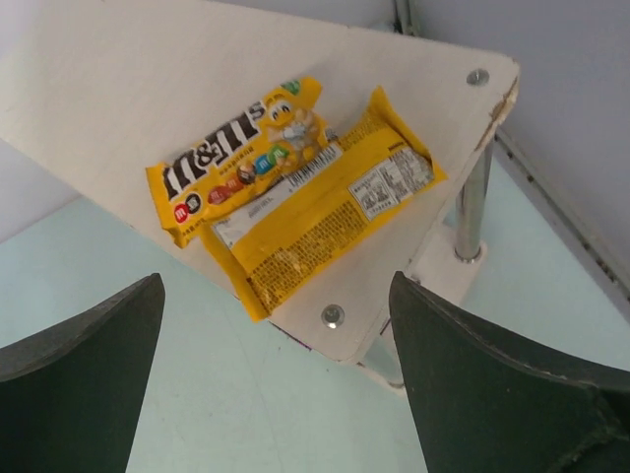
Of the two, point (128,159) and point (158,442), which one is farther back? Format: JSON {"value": "point (158,442)"}
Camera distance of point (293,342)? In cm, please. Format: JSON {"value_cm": 58.3}
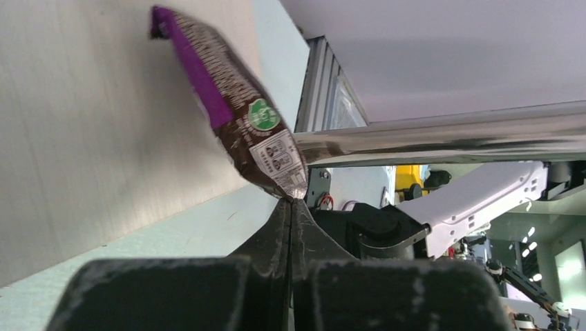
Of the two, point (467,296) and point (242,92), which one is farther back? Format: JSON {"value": "point (242,92)"}
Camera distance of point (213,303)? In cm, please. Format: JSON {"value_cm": 3.0}
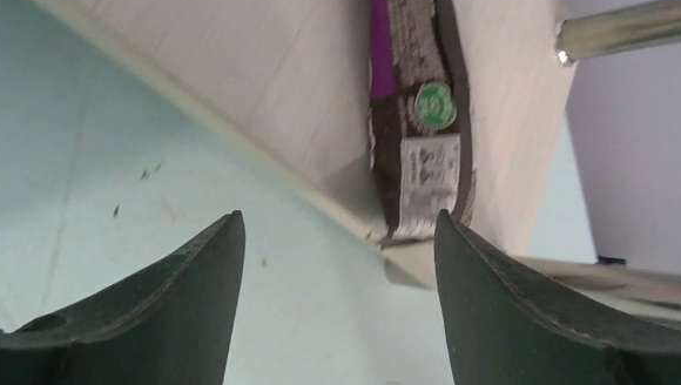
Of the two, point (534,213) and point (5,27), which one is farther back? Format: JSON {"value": "point (534,213)"}
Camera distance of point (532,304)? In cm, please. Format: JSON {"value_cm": 8.5}
